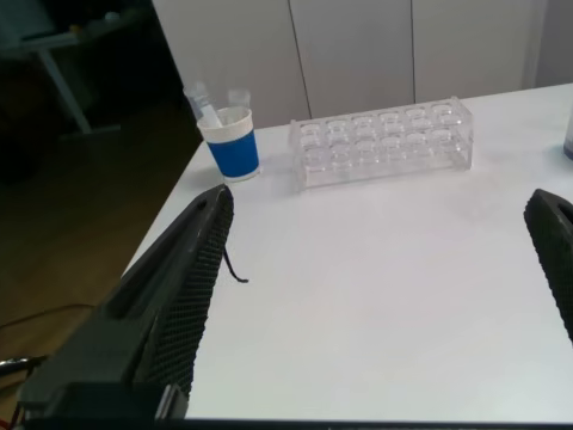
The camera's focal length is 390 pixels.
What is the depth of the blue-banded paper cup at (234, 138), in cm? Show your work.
Real size ~ 10.3 cm
Opposite edges: (220, 110), (252, 175)
Apparent size = sqrt((252 - 220)**2 + (175 - 110)**2) = 72 px
Distance from the camera = focal length * real size / apparent size = 390 * 10.3 / 72 = 55.8 cm
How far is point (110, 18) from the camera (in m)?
3.146
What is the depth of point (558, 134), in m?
0.562
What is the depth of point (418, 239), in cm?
42.0
